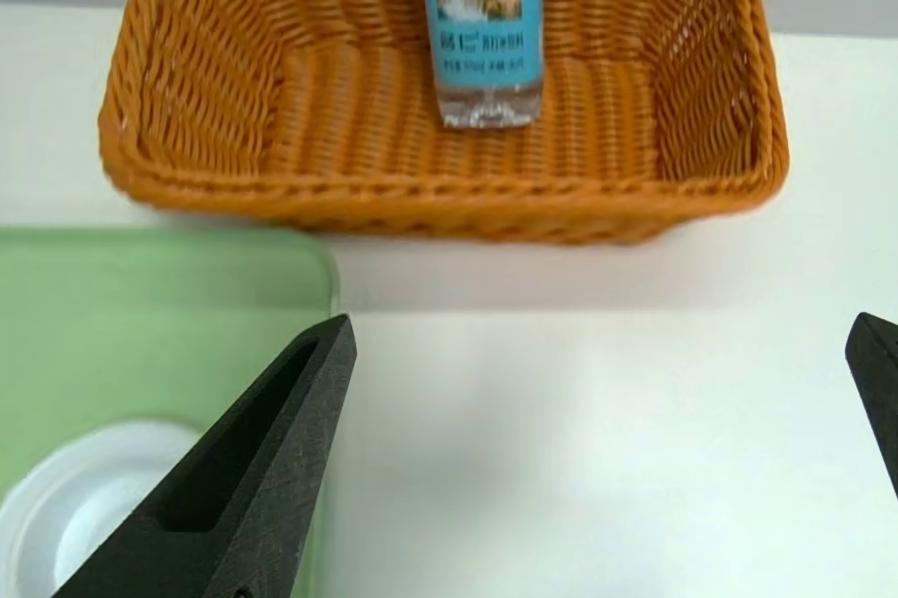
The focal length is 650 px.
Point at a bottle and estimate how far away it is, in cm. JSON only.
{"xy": [486, 31], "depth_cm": 30.6}
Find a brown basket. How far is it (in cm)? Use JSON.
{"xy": [269, 118], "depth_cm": 36.6}
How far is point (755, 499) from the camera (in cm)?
31.8
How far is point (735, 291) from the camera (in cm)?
36.1
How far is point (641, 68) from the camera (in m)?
0.399
